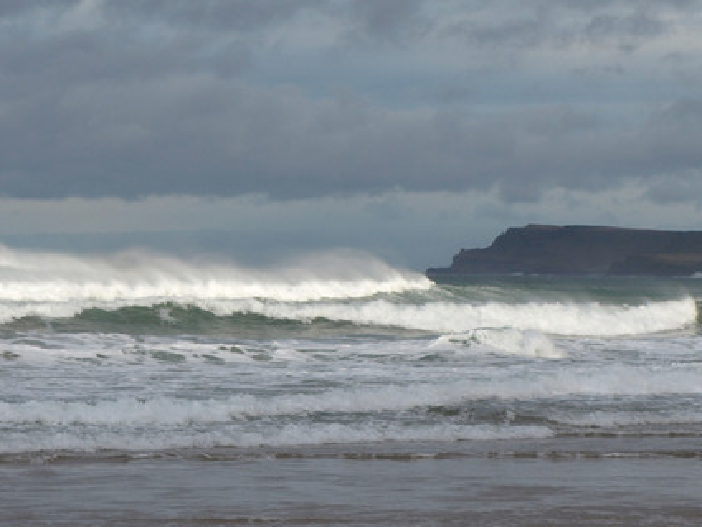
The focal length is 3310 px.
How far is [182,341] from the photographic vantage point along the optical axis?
49899 mm

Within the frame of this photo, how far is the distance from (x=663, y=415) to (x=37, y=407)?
23.3ft

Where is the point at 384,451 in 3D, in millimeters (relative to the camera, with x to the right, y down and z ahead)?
(271, 1544, 27085)

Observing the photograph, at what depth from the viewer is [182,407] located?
3107 cm

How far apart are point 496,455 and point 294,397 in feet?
23.6

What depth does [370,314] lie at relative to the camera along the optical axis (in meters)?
75.9

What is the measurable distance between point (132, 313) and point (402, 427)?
130 ft

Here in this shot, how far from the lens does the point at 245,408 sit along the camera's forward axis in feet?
103

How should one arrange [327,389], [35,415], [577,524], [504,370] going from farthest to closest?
[504,370], [327,389], [35,415], [577,524]

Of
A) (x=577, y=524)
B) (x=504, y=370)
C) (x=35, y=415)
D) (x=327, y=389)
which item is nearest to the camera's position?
(x=577, y=524)

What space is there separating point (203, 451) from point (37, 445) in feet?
4.41

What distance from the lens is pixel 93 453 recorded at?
26.2 meters

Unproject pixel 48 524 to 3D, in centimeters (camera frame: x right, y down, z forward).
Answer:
(-170, 147, 1857)

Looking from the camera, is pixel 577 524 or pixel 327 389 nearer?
pixel 577 524

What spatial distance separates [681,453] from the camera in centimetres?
2697

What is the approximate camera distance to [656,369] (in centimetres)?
4245

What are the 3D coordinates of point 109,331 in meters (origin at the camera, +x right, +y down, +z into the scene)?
(-4.64, 1.30, 63.56)

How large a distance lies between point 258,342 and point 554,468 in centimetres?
2636

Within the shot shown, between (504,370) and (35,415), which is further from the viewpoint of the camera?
(504,370)

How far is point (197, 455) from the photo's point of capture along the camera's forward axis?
1031 inches

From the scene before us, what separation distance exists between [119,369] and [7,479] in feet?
64.0

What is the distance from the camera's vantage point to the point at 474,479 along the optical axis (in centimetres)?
2321
